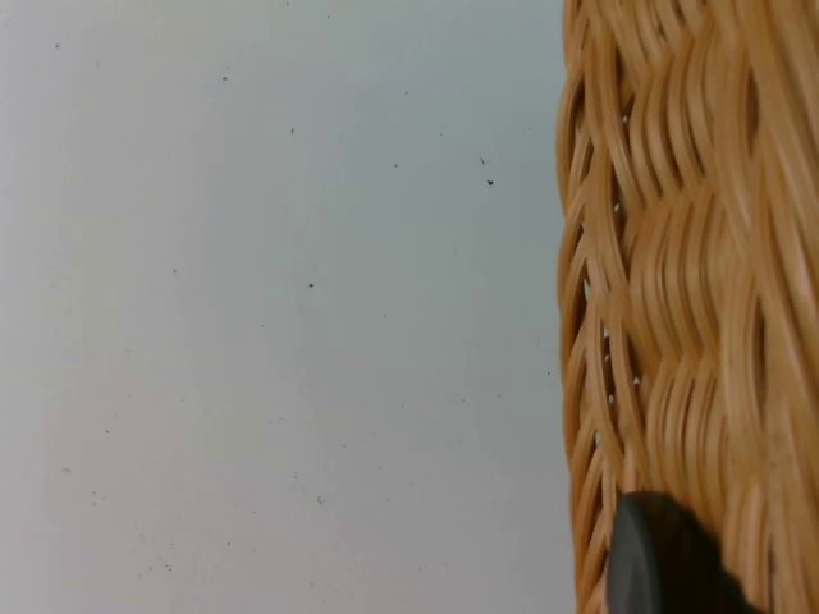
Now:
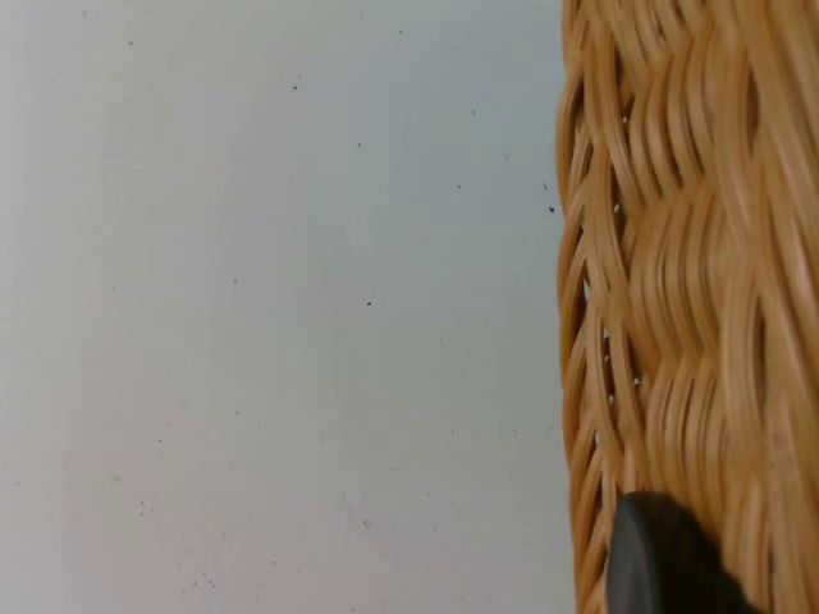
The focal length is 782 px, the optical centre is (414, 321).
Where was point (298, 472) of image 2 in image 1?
[252, 457]
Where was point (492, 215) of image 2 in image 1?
[442, 198]
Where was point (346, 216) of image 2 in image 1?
[294, 204]
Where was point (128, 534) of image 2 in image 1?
[83, 522]
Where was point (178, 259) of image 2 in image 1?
[126, 251]
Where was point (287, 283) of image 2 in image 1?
[236, 272]
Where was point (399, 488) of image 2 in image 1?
[355, 469]
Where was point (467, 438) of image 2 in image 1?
[422, 418]
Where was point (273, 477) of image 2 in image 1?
[227, 463]
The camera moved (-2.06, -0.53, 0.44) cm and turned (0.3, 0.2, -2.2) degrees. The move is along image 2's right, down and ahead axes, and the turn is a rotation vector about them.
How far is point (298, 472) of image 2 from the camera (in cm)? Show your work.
Same point in image 1: (252, 457)
Lens distortion: small
Without the rotation = (252, 457) rotated by (-0.3, -0.2, 2.2) degrees = (244, 455)
Shift in x = 244 - 298 = -54 px
Pixels from centre = 244 - 414 = -170 px
Depth = (focal length * move right - pixels from centre * move ahead) / shift = (782 * (-2.06) - (-170) * 0.44) / (-54) = (-1610.92 - (-74.8)) / (-54) = -1536.12 / (-54) = 28.4 cm
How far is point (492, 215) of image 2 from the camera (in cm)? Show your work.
Same point in image 1: (442, 198)
Lens distortion: small
Without the rotation = (442, 198) rotated by (-0.3, -0.2, 2.2) degrees = (444, 203)
Shift in x = 444 - 492 = -48 px
Pixels from centre = 444 - 414 = 30 px
Depth = (focal length * move right - pixels from centre * move ahead) / shift = (782 * (-2.06) - 30 * 0.44) / (-48) = (-1610.92 - 13.2) / (-48) = -1624.12 / (-48) = 33.8 cm
